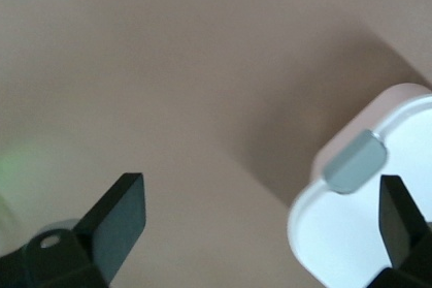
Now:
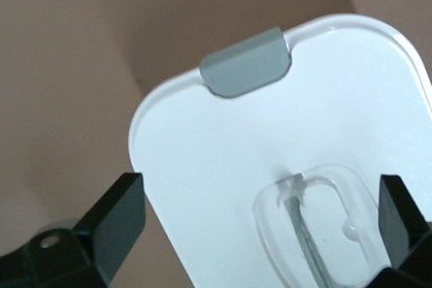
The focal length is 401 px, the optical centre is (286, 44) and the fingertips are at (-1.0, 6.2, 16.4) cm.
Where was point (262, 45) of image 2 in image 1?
[362, 147]
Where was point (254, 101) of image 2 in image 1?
[372, 187]
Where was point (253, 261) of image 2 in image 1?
out of view
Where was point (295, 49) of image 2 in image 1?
[387, 140]
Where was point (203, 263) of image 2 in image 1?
out of view
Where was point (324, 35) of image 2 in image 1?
[404, 123]
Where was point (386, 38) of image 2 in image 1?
out of view
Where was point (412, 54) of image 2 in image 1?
out of view
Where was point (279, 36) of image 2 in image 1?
[372, 137]
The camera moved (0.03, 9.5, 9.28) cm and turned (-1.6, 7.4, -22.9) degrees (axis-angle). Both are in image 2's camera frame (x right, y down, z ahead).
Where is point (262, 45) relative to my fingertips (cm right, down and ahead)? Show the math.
Same point in image 1: (362, 147)
Lens distortion: small
Corrected for the turn = (362, 147) rotated by (1.6, -7.4, 22.9) degrees = (267, 145)
Parallax in y = 145 - 45 = 100 px
Pixels from centre = 145 - 44 = 101 px
Depth = (focal length * move down - pixels from centre * move ahead) / parallax = (401 * 9.5 - 101 * 9.28) / 100 = (3809.5 - 937.28) / 100 = 2872.22 / 100 = 28.7 cm
Right of the camera = (x - centre x) * depth / focal length = (262 - 286) * 28.7 / 401 = -1.7 cm
Down from the camera = (y - centre y) * depth / focal length = (45 - 44) * 28.7 / 401 = 0.1 cm
Offset = (right, down, depth) - fingertips = (-1.7, 0.1, 28.7) - (-1.0, 6.2, 16.4) = (-0.7, -6.1, 12.3) cm
Is that point where the fingertips would close? no
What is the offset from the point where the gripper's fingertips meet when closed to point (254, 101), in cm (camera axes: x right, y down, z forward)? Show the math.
Same point in image 1: (372, 187)
Lens distortion: small
Corrected for the turn = (372, 187) rotated by (1.6, -7.4, 22.9) degrees = (261, 185)
Parallax in y = 185 - 101 = 84 px
Pixels from centre = 185 - 44 = 141 px
Depth = (focal length * move down - pixels from centre * move ahead) / parallax = (401 * 9.5 - 141 * 9.28) / 84 = (3809.5 - 1308.48) / 84 = 2501.02 / 84 = 29.8 cm
Right of the camera = (x - centre x) * depth / focal length = (254 - 286) * 29.8 / 401 = -2.4 cm
Down from the camera = (y - centre y) * depth / focal length = (101 - 44) * 29.8 / 401 = 4.2 cm
Offset = (right, down, depth) - fingertips = (-2.4, 4.2, 29.8) - (-1.0, 6.2, 16.4) = (-1.4, -2.0, 13.4) cm
Is that point where the fingertips would close? no
